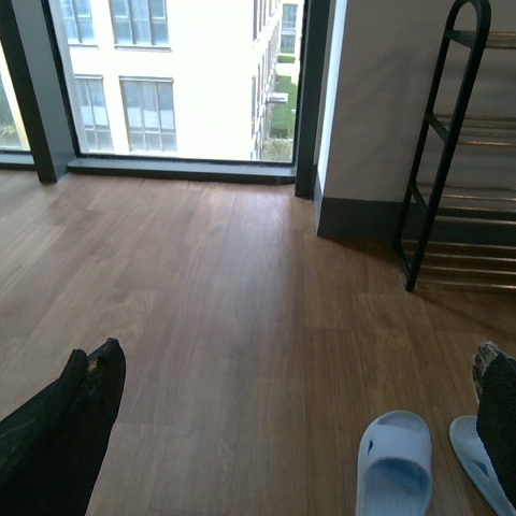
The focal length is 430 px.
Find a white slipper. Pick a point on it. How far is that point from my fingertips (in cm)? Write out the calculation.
Where the fingertips would meet: pixel (294, 354), depth: about 10.2 cm
White slipper: pixel (393, 459), depth: about 53.8 cm
Ahead = object depth - fingertip depth = 53.8 - 10.2 = 43.6 cm
Right of the fingertips: about 16.4 cm
Down from the fingertips: about 22.6 cm
Distance = sqrt(ahead^2 + right^2 + down^2) = sqrt(43.6^2 + 16.4^2 + 22.6^2) = 51.8 cm
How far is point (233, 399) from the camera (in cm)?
70.2
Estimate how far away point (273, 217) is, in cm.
122.9
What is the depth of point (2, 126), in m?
1.613
